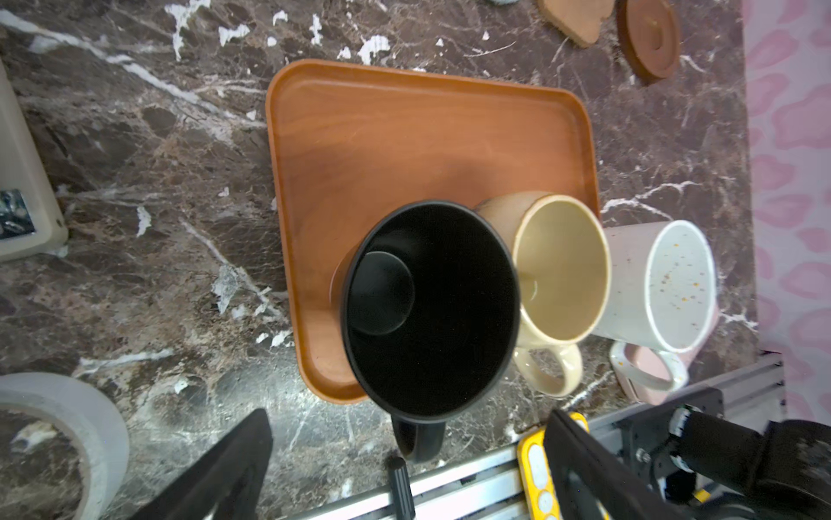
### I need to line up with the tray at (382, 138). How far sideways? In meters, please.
0.014 meters to the left to line up with the tray at (382, 138).

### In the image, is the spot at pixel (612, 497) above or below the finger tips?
The spot at pixel (612, 497) appears below the finger tips in the image.

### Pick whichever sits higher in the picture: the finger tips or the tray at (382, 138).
The tray at (382, 138) is higher in the picture.

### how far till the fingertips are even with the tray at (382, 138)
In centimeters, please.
That'd be 18.0 centimeters.

